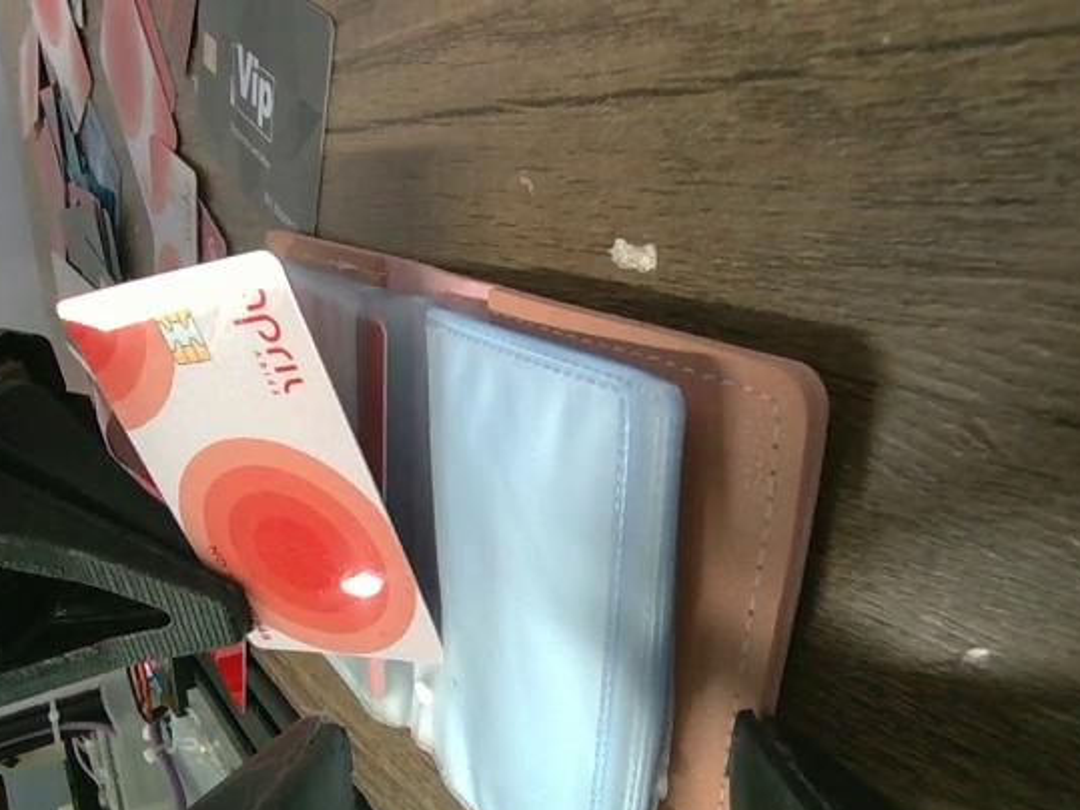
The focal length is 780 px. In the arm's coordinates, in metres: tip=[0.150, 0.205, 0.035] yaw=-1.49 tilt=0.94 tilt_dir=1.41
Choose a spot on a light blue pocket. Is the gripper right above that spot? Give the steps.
Light blue pocket: pixel (556, 440)
Where the gripper would land: (639, 719)
Gap right in the picture ≈ -0.015 m
Gap up in the picture ≈ 0.036 m
Picture right, in the arm's axes = (cos(yaw), sin(yaw)) = (cos(-1.49), sin(-1.49)) = (0.081, -0.997)
Picture up, in the arm's axes = (-sin(yaw), cos(yaw)) = (0.997, 0.081)
Move = gap right * picture right + gap up * picture up = -0.015 * (0.081, -0.997) + 0.036 * (0.997, 0.081) = (0.035, 0.018) m
New position = tip + move = (0.150, 0.205) + (0.035, 0.018) = (0.185, 0.223) m
Length of the move = sqrt(0.035^2 + 0.018^2) = 0.039 m
Lined up (within 0.02 m)? 0.039 >= 0.02, so no
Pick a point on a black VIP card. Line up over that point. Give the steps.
Black VIP card: pixel (265, 49)
Where the gripper would land: (639, 719)
Gap right in the picture ≈ -0.134 m
Gap up in the picture ≈ 0.111 m
Picture right, in the arm's axes = (cos(yaw), sin(yaw)) = (cos(-1.49), sin(-1.49)) = (0.081, -0.997)
Picture up, in the arm's axes = (-sin(yaw), cos(yaw)) = (0.997, 0.081)
Move = gap right * picture right + gap up * picture up = -0.134 * (0.081, -0.997) + 0.111 * (0.997, 0.081) = (0.100, 0.143) m
New position = tip + move = (0.150, 0.205) + (0.100, 0.143) = (0.250, 0.348) m
Length of the move = sqrt(0.100^2 + 0.143^2) = 0.174 m
Lined up to begin with (within 0.02 m)? 0.174 >= 0.02, so no
